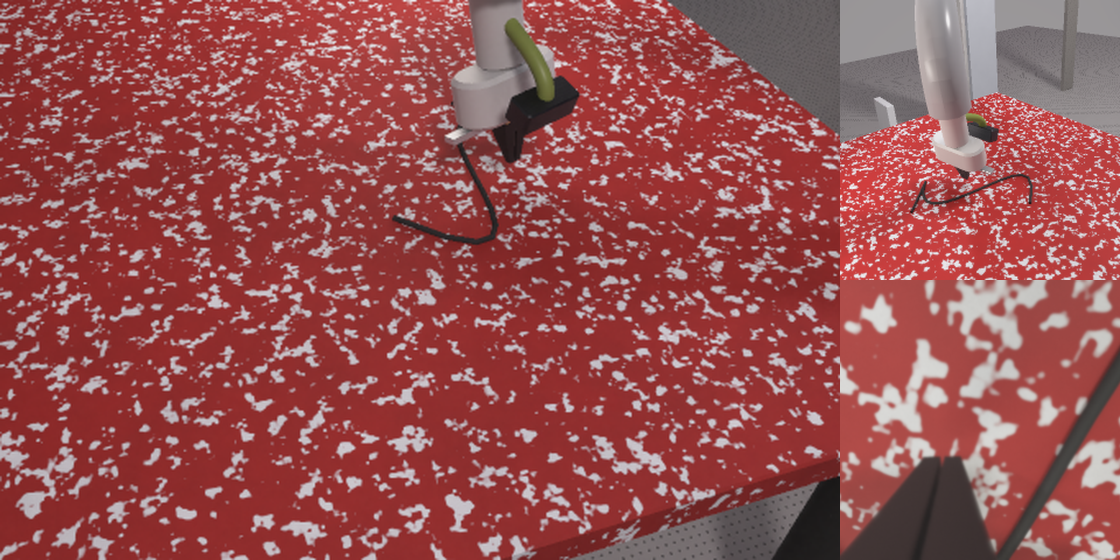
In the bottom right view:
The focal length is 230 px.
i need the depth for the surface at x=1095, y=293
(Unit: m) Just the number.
0.068
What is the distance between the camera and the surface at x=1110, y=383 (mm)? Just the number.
71
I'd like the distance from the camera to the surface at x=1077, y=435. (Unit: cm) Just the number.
7.6
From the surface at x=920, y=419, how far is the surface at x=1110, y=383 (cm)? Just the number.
6.4
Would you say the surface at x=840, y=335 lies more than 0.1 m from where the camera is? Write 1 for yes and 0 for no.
0
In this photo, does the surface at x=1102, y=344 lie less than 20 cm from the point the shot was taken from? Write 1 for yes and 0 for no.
1
